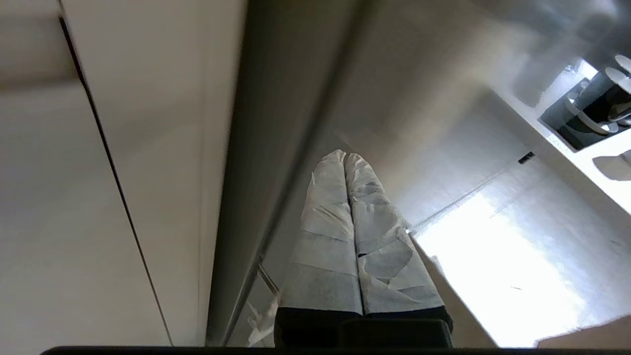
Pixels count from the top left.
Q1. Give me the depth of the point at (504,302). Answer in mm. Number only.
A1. 1245

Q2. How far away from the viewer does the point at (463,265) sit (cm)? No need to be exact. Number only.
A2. 134

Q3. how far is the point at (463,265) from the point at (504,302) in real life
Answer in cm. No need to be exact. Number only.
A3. 20

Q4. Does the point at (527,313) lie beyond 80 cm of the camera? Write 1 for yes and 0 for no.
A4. 1

